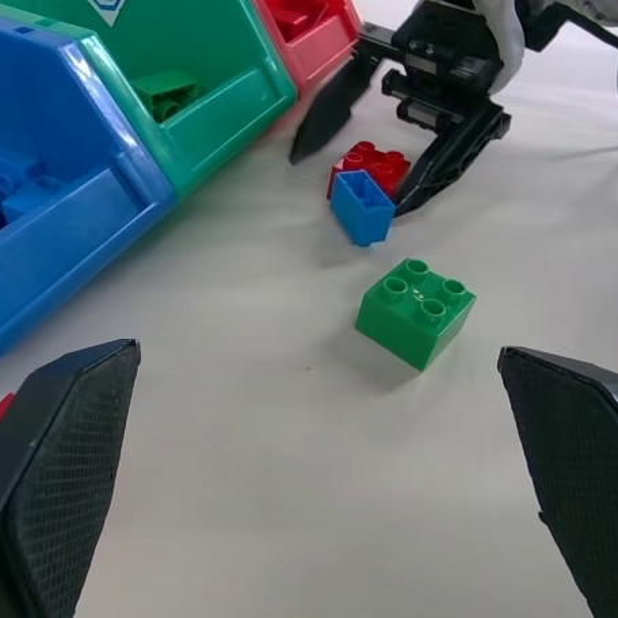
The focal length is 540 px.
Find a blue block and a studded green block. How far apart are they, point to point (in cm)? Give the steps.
Blue block: at (362, 209), depth: about 23.4 cm
Studded green block: at (414, 311), depth: about 19.6 cm
Gap in the image plane: about 4.8 cm
Depth gap = 23.4 - 19.6 = 3.8 cm
Distance = sqrt(gap in the image plane^2 + depth gap^2) = sqrt(4.8^2 + 3.8^2) = 6.1 cm
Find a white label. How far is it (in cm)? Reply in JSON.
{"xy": [110, 19], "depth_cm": 29.1}
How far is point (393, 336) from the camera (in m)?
0.20
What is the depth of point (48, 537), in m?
0.06
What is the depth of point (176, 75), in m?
0.28
